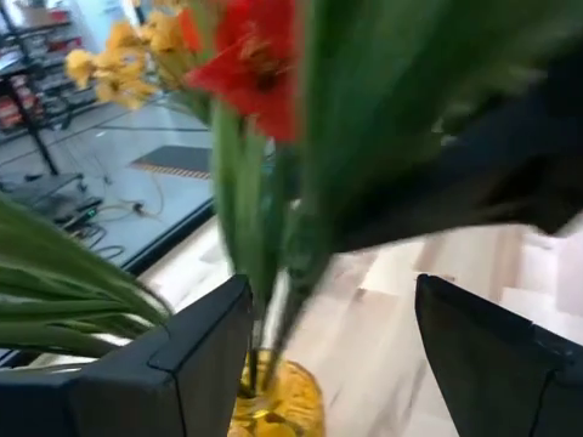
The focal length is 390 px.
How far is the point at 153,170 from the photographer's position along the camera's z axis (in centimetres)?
326.7

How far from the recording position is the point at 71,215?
9.081 ft

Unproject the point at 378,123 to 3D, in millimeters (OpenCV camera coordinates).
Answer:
(17, -19, 77)

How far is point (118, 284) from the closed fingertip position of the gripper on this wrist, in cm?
6.4

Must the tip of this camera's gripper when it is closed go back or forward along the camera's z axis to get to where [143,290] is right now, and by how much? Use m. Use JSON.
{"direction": "forward", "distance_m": 0.022}

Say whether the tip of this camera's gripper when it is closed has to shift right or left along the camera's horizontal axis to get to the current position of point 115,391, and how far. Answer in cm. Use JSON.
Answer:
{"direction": "left", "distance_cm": 3.2}

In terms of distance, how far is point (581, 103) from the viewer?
80 millimetres

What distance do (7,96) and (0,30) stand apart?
0.413m

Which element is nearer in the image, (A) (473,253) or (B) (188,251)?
(A) (473,253)

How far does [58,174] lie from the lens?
3364mm

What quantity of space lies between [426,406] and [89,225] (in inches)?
109.31

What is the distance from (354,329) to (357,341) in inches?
0.56

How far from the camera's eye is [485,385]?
0.072m

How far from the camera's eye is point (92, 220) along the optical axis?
271.3 cm

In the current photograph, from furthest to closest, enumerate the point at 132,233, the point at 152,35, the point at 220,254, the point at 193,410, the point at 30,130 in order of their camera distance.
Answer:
the point at 30,130
the point at 132,233
the point at 220,254
the point at 152,35
the point at 193,410

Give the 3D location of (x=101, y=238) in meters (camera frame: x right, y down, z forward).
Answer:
(-1.181, 0.125, 2.456)

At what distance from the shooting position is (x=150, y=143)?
3.808 metres

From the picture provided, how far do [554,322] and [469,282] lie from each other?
0.261ft

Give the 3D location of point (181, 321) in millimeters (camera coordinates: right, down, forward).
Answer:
(-21, 20, 77)

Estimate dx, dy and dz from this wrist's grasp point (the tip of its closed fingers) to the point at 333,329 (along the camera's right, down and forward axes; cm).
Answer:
(2.7, 8.4, 25.7)

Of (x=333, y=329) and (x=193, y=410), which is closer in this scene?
(x=193, y=410)

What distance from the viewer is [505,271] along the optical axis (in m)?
0.389

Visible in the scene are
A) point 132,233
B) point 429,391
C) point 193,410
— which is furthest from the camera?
point 132,233

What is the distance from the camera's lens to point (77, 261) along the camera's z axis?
0.104 metres

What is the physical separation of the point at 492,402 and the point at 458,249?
39.1 cm

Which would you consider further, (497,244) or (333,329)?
(497,244)

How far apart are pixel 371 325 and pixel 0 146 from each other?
3.985m
